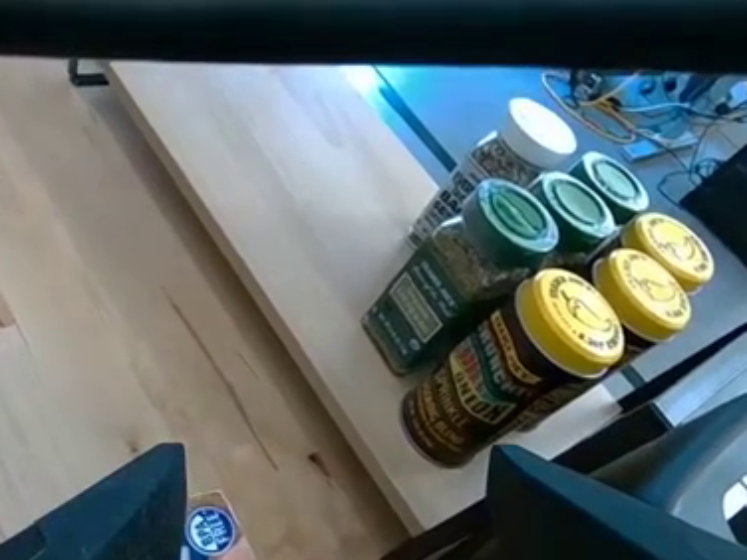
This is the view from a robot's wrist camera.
- Suppose the yellow-lidded jar at pixel (654, 235) and the white-lidded spice jar at pixel (521, 149) trade spots. Would the yellow-lidded jar at pixel (654, 235) then be the one farther left in the image?
= yes
- Which way, left or right in the camera view, would the white-lidded spice jar at pixel (521, 149) need to slide to close the horizontal gap with the yellow-lidded jar at pixel (654, 235)?
= right
